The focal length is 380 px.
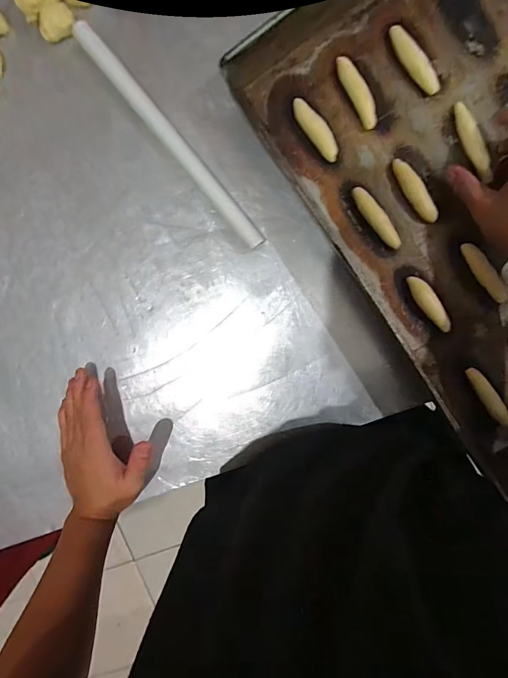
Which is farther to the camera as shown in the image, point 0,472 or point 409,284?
point 0,472

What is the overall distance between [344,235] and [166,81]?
0.25 m

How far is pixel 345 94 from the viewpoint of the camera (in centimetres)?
39.0

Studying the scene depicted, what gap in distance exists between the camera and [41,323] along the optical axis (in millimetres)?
434

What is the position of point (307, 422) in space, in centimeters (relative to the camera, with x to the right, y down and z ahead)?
(6.2, 9.7, 43.6)

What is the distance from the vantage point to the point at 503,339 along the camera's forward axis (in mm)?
406

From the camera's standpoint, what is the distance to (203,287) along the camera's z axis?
42.4cm

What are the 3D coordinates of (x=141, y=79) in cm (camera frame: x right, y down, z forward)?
(-11.7, -27.0, 39.1)

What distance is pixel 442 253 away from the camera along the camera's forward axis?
1.316 feet

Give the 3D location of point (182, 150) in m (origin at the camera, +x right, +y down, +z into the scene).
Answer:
(-0.074, -0.197, 0.392)

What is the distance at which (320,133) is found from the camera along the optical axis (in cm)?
38.8

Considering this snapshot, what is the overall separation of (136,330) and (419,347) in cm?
31.8

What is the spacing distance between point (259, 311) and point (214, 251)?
3.28 inches

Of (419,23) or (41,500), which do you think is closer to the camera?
(419,23)

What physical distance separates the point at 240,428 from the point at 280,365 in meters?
0.09

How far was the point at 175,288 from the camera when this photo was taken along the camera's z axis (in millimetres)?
424

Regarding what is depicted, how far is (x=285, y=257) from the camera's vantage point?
41.4 centimetres

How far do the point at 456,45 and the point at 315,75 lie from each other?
14.2 centimetres

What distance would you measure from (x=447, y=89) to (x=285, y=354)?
0.32m

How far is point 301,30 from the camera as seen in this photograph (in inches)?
15.13
